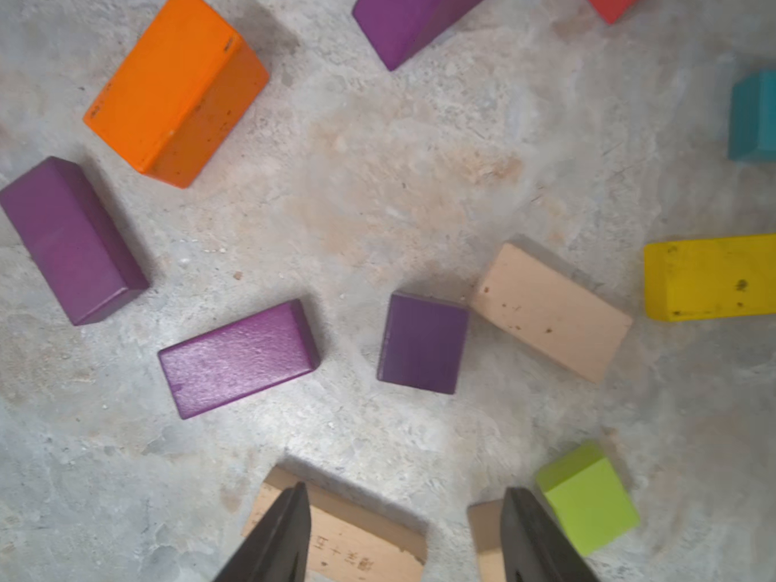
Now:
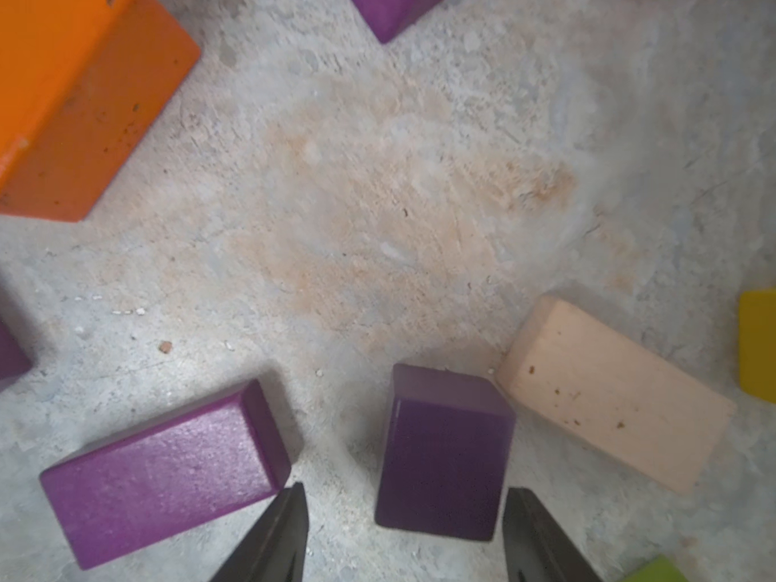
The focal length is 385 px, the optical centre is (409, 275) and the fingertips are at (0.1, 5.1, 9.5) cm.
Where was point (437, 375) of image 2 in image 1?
[424, 297]
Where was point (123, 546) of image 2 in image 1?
[208, 404]
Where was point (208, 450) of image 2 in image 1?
[267, 342]
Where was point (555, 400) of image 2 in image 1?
[502, 311]
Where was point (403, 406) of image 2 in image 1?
[394, 301]
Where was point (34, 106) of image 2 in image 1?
[178, 111]
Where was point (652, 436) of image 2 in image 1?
[571, 339]
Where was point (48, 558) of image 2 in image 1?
[152, 422]
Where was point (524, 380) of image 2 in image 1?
[481, 297]
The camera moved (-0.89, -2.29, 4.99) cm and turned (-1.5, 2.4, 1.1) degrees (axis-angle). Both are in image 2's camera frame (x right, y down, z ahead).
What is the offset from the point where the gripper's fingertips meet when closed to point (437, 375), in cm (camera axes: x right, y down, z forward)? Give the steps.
Same point in image 1: (424, 297)
Lens distortion: small
With the camera's turn undone = (424, 297) rotated by (1.5, -2.4, -1.1) degrees = (408, 287)
Shift in y = 287 - 375 = -88 px
Pixels from centre = 287 - 275 = 12 px
Depth = (focal length * move down - pixels from centre * move ahead) / shift = (385 * (-2.29) - 12 * 4.99) / (-88) = (-881.65 - 59.88) / (-88) = -941.53 / (-88) = 10.7 cm
Right of the camera ≈ 0.8 cm
Down from the camera ≈ 2.6 cm
From the fingertips = (right, down, depth) - fingertips = (0.8, 2.6, 10.7) - (0.1, 5.1, 9.5) = (0.7, -2.5, 1.2) cm
Between the fingers? no
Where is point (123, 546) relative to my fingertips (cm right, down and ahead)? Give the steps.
Same point in image 1: (208, 404)
Lens distortion: small
With the camera's turn undone = (208, 404) rotated by (1.5, -2.4, -1.1) degrees = (191, 400)
Shift in y = 400 - 546 = -146 px
Pixels from centre = 400 - 275 = 125 px
Depth = (focal length * move down - pixels from centre * move ahead) / shift = (385 * (-2.29) - 125 * 4.99) / (-146) = (-881.65 - 623.75) / (-146) = -1505.4 / (-146) = 10.3 cm
Right of the camera ≈ -7.7 cm
Down from the camera ≈ 6.8 cm
From the fingertips = (right, down, depth) - fingertips = (-7.7, 6.8, 10.3) - (0.1, 5.1, 9.5) = (-7.8, 1.7, 0.8) cm
Between the fingers? no
